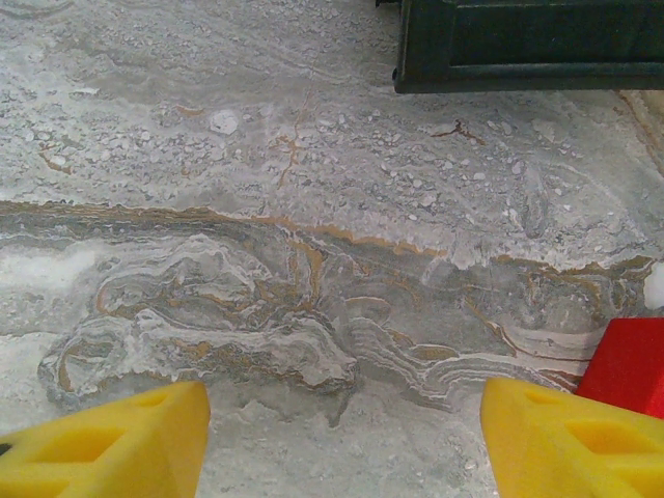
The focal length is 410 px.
Prompt: Between point (410, 328) and the red lego seen at (633, 363), how far is it in centimeters? Format: JSON
Response: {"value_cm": 7.0}

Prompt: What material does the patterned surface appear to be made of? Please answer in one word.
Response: Stone

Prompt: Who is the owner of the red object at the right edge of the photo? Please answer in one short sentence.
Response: The owner of the red object cannot be determined from the photo.

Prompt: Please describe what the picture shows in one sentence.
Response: The picture shows two yellow gripper fingers above a grey, stone-like surface with swirling brown and white veins, with part of a red object at the right edge and a dark object at the top right.

Prompt: Between point (590, 431) and point (130, 125), which is nearer the lens? Format: JSON
Response: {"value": "point (590, 431)"}

